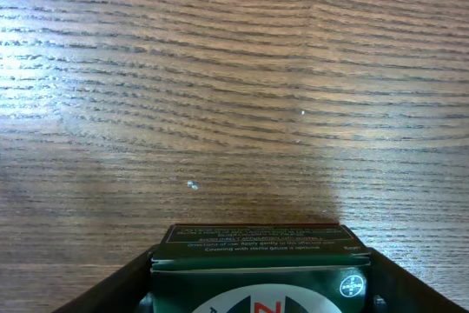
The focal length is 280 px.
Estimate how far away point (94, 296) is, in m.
0.059
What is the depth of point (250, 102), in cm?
9.2
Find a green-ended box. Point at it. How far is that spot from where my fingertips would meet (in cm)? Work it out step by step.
Where the fingertips would meet: at (267, 259), depth ≈ 9.5 cm
Green-ended box: at (233, 269), depth ≈ 7.6 cm
Forward = object depth − fingertip depth = 7.6 − 9.5 = -1.9 cm
Right of the fingertips ≈ -0.9 cm
Down from the fingertips ≈ -0.4 cm
Total distance = √(forward² + right² + down²) = √((-1.9)² + (-0.9)² + (-0.4)²) = 2.1 cm
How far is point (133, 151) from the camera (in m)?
0.091
